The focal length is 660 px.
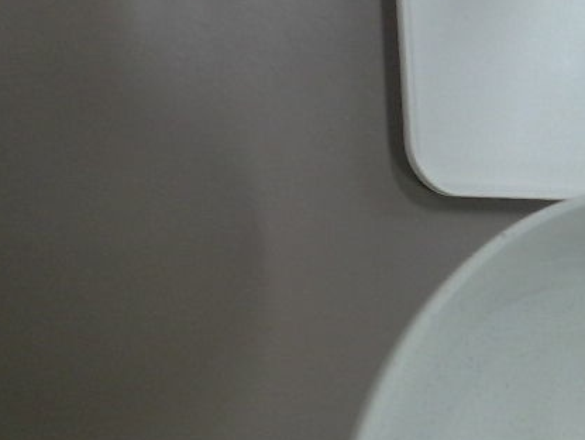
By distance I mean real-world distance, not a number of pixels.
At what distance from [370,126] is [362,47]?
50 mm

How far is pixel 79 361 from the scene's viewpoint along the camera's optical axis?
1.000 feet

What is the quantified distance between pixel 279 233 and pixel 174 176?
65 mm

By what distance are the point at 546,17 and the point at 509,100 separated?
0.079 meters

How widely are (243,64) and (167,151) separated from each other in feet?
0.228

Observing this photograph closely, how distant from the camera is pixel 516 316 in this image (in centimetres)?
19.1

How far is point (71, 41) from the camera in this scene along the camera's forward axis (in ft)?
1.090

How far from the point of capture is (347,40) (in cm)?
40.1

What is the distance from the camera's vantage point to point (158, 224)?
333 millimetres

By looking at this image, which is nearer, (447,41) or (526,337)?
(526,337)

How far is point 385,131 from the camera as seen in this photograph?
0.401m

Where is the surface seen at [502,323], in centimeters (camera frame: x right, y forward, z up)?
(6.0, 18.9, -3.0)

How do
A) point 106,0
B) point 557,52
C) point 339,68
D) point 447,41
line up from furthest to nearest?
point 557,52, point 447,41, point 339,68, point 106,0

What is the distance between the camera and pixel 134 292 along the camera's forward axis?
1.055 ft

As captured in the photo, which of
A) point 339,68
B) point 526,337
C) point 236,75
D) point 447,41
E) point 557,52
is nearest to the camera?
point 526,337

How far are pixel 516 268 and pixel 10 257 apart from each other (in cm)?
22.5

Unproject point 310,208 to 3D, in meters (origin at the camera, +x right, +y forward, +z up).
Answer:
(0.010, 0.371, 0.007)

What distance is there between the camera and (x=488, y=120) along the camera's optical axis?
437mm

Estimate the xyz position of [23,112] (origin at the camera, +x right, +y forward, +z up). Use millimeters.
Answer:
(-129, 316, 52)

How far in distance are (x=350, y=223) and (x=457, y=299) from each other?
0.667 ft

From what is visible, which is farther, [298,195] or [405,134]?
[405,134]

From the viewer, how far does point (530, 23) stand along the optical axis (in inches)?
18.53

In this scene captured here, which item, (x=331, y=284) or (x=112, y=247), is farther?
(x=331, y=284)
